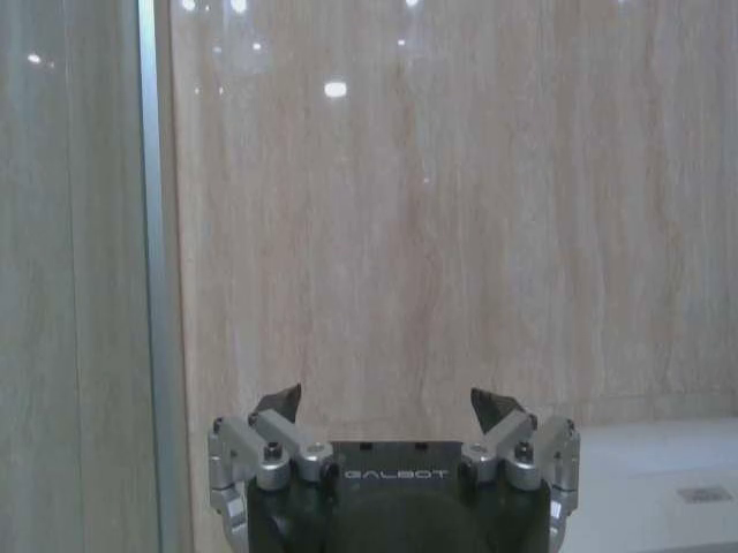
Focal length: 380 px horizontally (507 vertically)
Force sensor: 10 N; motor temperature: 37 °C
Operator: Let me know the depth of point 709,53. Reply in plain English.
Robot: About 59.4 cm.
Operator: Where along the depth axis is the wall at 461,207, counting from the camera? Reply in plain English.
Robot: That's 57.6 cm.
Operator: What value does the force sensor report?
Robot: 10 N
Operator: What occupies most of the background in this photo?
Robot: A glossy, beige, streaked wall
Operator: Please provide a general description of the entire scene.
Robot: The view is dominated by a shiny beige surface with vertical streaks and reflections of bright lights, with a pale metallic vertical strip towards the left. A black and silver robotic gripper marked "GALBOT" is visible at the bottom. A plain white object or surface is partly visible at the lower right.
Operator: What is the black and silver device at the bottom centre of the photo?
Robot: A robotic gripper
